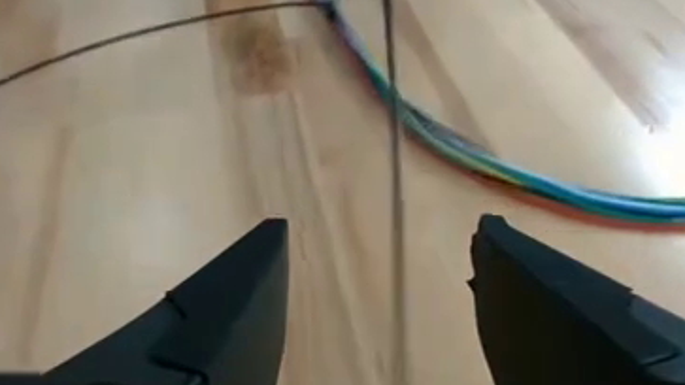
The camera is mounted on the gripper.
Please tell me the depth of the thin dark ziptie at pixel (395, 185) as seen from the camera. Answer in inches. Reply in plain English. The thin dark ziptie at pixel (395, 185) lies at roughly 11.9 inches from the camera.
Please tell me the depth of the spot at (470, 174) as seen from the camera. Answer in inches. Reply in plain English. The spot at (470, 174) lies at roughly 12.3 inches from the camera.
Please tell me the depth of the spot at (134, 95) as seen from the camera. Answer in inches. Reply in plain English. The spot at (134, 95) lies at roughly 13.3 inches from the camera.
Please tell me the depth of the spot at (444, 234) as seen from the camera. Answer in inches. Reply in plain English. The spot at (444, 234) lies at roughly 11.2 inches from the camera.
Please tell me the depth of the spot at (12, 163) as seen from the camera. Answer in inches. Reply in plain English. The spot at (12, 163) lies at roughly 11.7 inches from the camera.
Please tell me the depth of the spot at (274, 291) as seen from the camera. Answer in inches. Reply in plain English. The spot at (274, 291) lies at roughly 3.4 inches from the camera.
